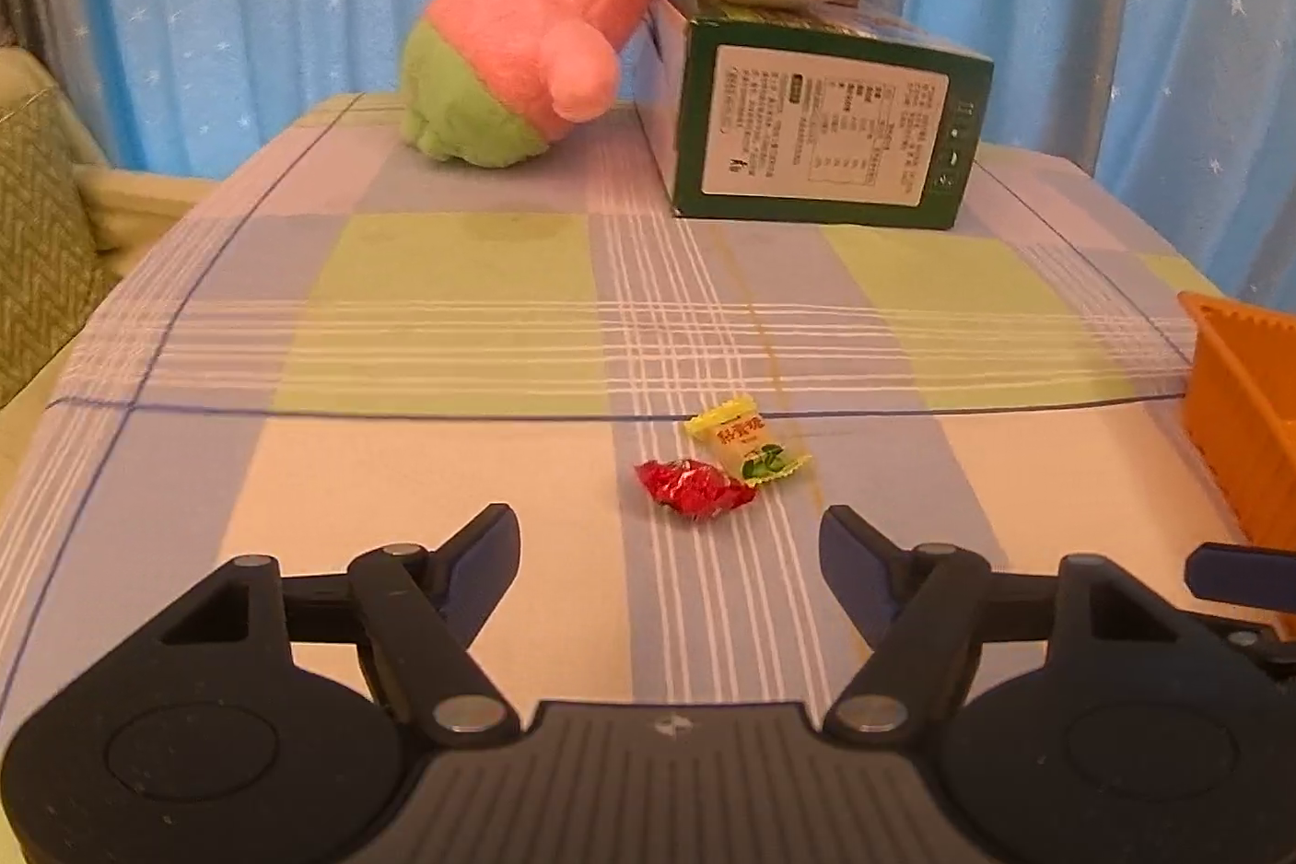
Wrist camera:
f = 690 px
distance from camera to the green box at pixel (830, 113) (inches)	15.6
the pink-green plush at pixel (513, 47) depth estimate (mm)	401
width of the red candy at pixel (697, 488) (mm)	20
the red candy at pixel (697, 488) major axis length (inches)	1.4
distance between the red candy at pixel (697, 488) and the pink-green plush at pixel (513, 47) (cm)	31.2
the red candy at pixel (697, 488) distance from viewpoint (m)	0.236
